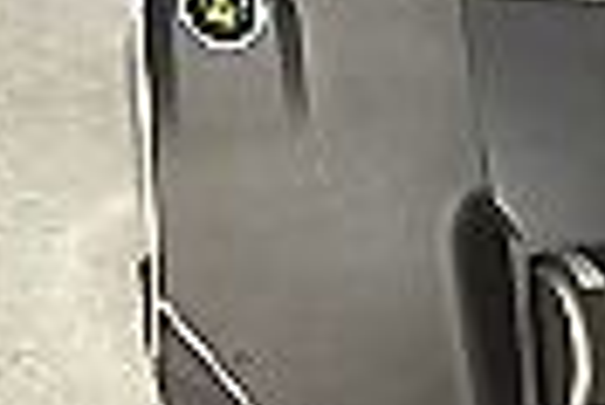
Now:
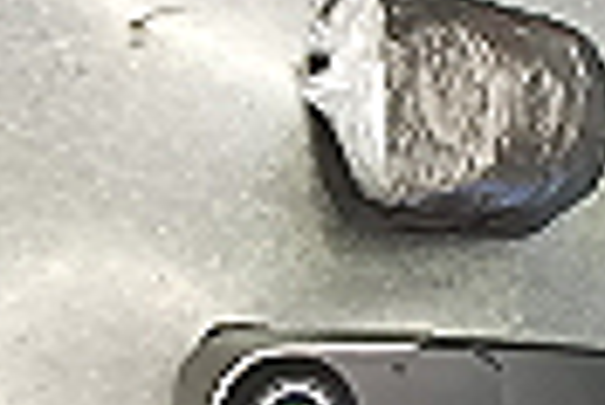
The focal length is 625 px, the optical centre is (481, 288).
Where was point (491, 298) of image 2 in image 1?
hidden
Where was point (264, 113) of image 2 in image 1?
out of view
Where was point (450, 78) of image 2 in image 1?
out of view
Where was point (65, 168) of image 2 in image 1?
out of view
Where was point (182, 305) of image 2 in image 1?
hidden
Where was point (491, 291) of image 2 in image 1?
hidden
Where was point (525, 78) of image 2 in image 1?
out of view
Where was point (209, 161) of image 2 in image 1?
out of view
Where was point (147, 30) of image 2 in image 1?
out of view
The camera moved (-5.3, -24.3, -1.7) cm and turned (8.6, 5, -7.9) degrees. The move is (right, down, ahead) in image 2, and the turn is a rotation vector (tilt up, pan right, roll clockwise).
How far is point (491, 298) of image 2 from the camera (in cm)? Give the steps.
In image 1: hidden, so can't triangulate
Depth ≈ 84.9 cm
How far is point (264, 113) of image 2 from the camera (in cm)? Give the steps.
In image 1: out of view, so can't triangulate
Depth ≈ 74.6 cm
